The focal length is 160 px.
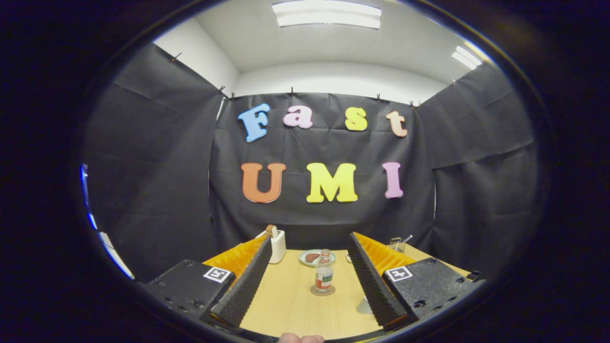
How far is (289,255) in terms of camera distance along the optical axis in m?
0.777

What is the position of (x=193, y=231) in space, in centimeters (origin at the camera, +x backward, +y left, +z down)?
(-73.6, 74.2, 39.4)

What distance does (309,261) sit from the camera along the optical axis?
69.6 cm

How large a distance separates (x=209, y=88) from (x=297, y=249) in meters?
1.570

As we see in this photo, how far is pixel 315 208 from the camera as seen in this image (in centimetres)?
97.1

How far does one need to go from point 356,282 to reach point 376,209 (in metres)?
0.627

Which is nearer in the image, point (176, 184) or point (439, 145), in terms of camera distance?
point (176, 184)

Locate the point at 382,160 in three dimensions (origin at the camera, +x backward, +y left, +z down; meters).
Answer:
(-1.084, -0.551, -0.149)

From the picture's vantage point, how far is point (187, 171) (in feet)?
2.537

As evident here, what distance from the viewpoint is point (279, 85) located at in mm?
1521

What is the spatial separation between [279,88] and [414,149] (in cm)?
158.6

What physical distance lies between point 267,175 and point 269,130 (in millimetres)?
396

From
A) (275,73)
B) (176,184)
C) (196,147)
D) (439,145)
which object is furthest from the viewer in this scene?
(275,73)

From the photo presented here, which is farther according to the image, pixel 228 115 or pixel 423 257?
pixel 228 115

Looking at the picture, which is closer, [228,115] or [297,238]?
[297,238]

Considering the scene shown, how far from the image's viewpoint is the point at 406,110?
1.201 m

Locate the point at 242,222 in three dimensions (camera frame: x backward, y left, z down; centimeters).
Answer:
(-91.9, 43.9, 33.9)

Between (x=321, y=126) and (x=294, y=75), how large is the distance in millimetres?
1150

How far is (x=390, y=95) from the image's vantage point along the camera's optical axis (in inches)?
52.39

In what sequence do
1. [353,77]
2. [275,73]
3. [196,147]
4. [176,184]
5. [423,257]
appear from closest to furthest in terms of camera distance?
1. [423,257]
2. [176,184]
3. [196,147]
4. [353,77]
5. [275,73]

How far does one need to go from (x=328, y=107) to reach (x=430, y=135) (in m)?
0.987

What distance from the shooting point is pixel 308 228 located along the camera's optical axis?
939 millimetres

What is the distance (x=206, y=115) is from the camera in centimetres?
91.6
